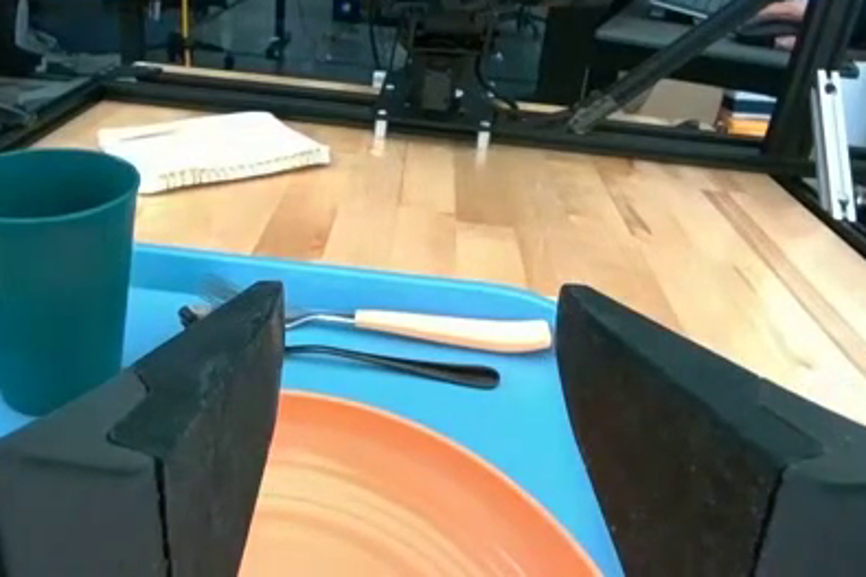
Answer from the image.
Along the gripper frame's vertical axis, how far is the orange handle at (474, 334) from where the gripper points in cm?
Answer:
down by 16.2cm
Depth reading at the orange handle at (474, 334) in cm?
Answer:
40.6cm
In this wrist-cam shot, is the cup at (42, 270) on the left or the right side of the fingers?
Answer:
left
